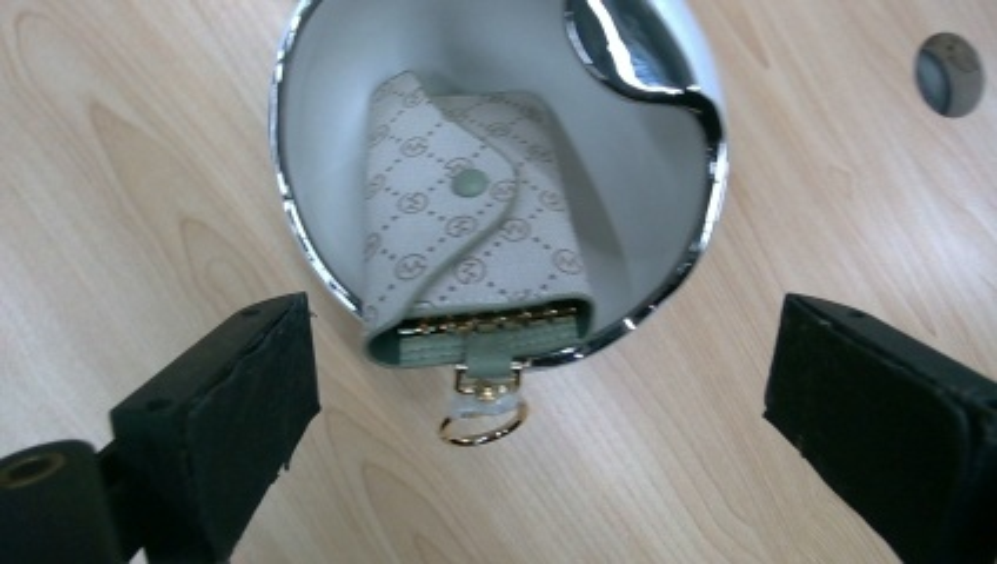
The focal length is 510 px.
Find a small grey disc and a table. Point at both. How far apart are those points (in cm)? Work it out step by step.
Small grey disc: pixel (948, 74), depth ~ 29.0 cm
Table: pixel (142, 142), depth ~ 20.5 cm
Difference across the image ~ 40.6 cm
Depth difference = 29.0 - 20.5 = 8.5 cm
Total distance = sqrt(difference across the image**2 + depth difference**2) = sqrt(40.6**2 + 8.5**2) = 41.5 cm
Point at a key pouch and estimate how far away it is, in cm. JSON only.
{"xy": [471, 252], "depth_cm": 14.0}
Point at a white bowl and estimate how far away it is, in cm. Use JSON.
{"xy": [657, 151], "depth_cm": 14.3}
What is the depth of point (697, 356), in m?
0.25
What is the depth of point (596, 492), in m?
0.24
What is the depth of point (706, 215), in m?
0.14
